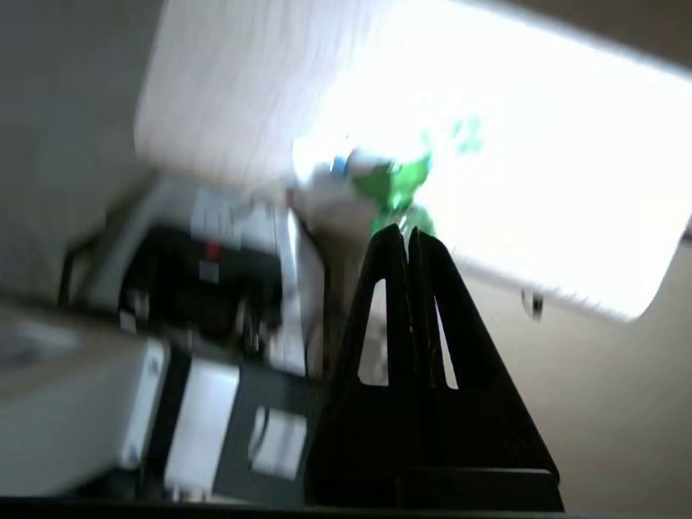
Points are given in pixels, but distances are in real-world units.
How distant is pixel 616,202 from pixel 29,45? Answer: 131.1 cm
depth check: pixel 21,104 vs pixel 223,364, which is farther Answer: pixel 21,104
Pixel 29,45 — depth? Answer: 113.0 cm
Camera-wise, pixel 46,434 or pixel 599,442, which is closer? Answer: pixel 46,434
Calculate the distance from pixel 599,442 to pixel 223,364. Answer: 118.9 cm
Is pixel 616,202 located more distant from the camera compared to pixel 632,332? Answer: no
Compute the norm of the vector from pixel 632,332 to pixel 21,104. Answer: 165.0 cm
